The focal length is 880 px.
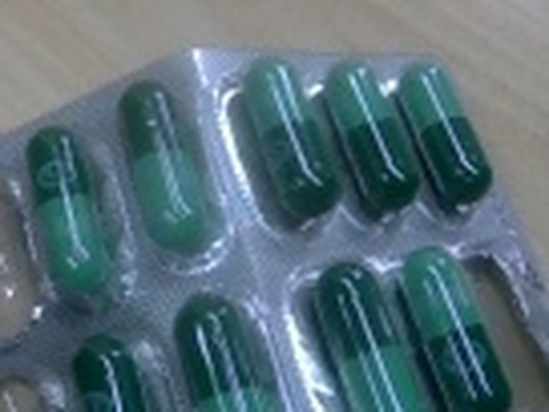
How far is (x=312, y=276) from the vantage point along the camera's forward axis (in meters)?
0.10

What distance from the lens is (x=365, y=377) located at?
3.72 inches

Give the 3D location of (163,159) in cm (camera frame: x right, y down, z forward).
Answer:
(-1.3, -0.5, 10.1)

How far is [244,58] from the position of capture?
0.369 feet

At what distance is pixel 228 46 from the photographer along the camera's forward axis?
0.13 meters

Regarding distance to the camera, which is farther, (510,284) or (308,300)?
(510,284)

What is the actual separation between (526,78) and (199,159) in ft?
0.20

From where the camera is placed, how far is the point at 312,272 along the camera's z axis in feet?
0.33

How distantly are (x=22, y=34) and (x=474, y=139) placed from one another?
0.215 feet

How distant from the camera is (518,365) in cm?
11.7

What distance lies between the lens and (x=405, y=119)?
11.4cm

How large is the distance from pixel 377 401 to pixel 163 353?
23 mm

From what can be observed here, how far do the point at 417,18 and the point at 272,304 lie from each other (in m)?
0.06

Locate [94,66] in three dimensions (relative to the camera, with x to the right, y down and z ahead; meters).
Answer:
(-0.026, -0.020, 0.125)

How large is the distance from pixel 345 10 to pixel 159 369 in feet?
0.22

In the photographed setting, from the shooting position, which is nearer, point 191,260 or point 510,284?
point 191,260

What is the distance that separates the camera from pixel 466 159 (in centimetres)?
11.3

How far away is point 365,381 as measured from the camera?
94 millimetres

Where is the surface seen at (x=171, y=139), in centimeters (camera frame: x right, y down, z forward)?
(-1.2, -0.8, 10.2)

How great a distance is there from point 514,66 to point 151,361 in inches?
2.93
